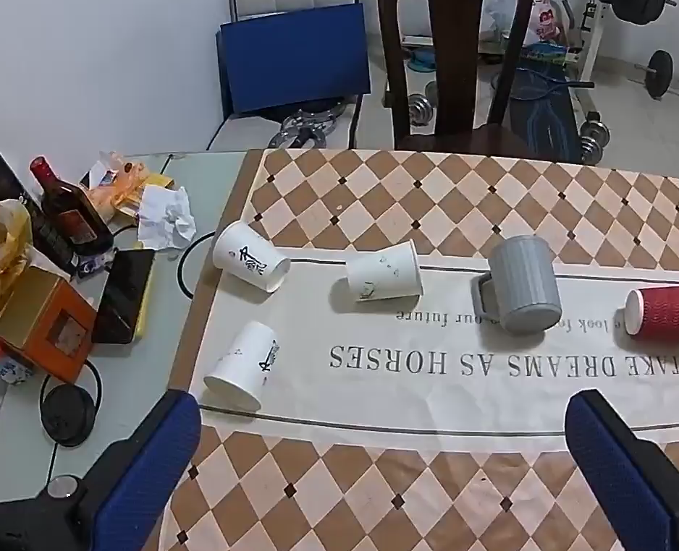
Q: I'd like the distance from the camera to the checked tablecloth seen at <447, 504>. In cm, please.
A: Approx. 43.4cm.
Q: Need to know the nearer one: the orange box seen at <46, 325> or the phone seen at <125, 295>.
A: The orange box.
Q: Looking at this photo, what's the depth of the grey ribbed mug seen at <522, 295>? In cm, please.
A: Approx. 48.6cm.
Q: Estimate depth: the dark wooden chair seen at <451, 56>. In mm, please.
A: Approx. 1053mm.
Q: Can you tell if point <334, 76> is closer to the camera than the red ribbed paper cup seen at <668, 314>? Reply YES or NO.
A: NO.
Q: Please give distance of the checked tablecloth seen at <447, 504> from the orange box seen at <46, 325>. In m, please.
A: Approx. 0.537m.
